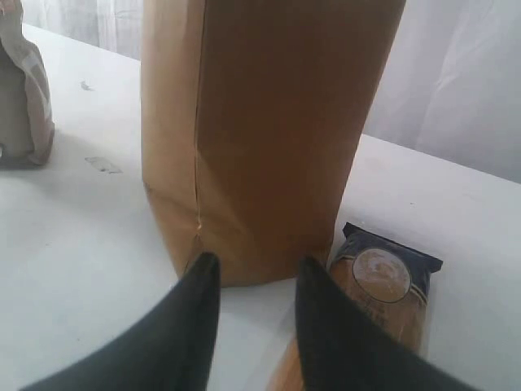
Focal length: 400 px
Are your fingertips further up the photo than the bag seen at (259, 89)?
No.
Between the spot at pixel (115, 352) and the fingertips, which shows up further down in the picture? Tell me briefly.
In the picture, the spot at pixel (115, 352) appears further down.
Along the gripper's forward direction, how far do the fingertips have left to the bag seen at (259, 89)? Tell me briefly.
The bag seen at (259, 89): 15.8 cm.
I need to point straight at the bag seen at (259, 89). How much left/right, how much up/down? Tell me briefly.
Go 0.2 cm to the right and 3.4 cm up.
